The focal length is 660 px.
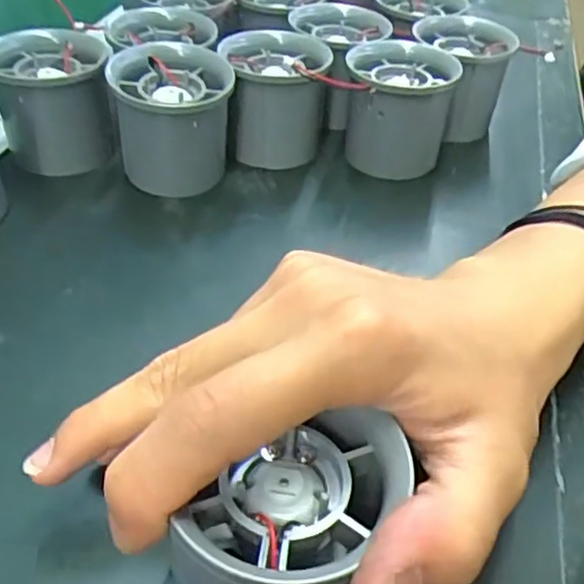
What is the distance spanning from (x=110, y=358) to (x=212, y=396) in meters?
0.114

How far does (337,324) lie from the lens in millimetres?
147

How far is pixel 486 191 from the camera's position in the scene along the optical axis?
34.2 centimetres

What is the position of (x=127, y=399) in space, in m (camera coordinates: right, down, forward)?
(-0.042, 0.027, 0.168)

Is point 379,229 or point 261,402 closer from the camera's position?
point 261,402

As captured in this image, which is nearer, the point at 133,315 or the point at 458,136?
the point at 133,315

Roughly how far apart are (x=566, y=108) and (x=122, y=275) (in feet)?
0.979

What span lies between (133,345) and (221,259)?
6.0 centimetres

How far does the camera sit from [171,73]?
306mm

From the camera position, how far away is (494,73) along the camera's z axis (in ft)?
1.135

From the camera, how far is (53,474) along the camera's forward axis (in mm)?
168

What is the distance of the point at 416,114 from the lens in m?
0.312

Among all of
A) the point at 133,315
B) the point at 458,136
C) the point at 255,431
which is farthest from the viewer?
the point at 458,136

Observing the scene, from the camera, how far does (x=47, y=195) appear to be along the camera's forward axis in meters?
0.314

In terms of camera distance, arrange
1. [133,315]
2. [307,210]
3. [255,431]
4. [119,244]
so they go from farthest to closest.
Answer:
[307,210], [119,244], [133,315], [255,431]

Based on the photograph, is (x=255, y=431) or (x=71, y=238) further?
(x=71, y=238)

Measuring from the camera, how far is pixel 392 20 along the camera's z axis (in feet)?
1.238

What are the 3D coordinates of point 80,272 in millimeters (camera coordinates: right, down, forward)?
(-87, -8, 272)

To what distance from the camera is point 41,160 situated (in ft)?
1.039

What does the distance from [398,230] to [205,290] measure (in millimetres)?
102

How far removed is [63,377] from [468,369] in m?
0.140

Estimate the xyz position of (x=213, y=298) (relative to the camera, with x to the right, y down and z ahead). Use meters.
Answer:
(-0.031, 0.003, 0.265)
